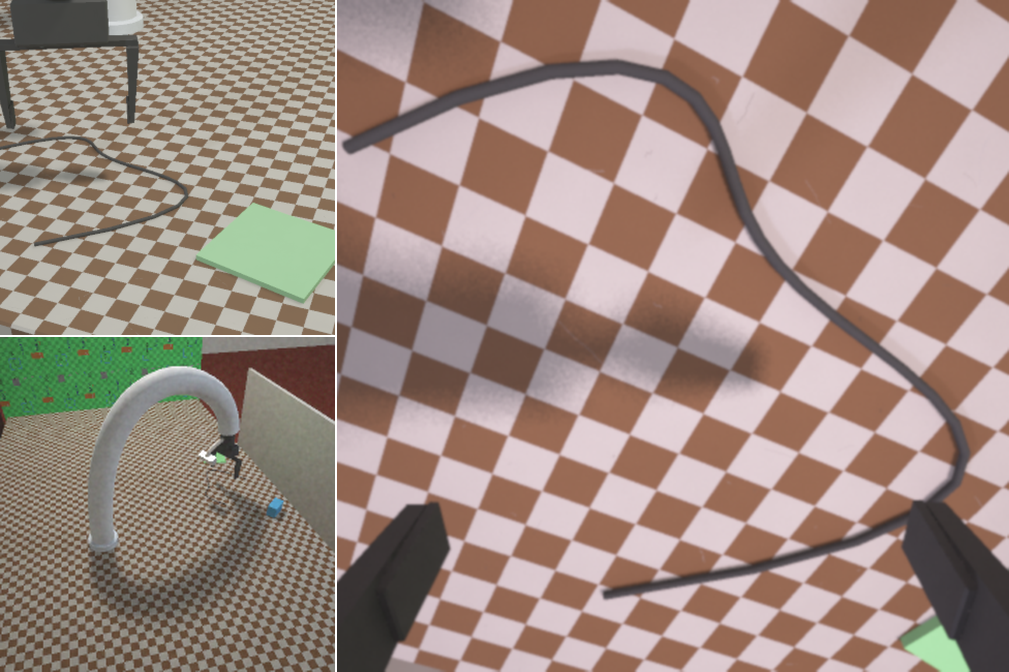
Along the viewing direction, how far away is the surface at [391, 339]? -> Maybe 16.3 centimetres.
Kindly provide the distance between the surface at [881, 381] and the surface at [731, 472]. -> approx 6.2 centimetres
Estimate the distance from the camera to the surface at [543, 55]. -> Somewhere near 12.7 centimetres.
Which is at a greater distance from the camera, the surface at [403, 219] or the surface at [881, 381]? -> I'd go with the surface at [881, 381].
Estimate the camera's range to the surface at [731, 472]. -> 18.7 centimetres.
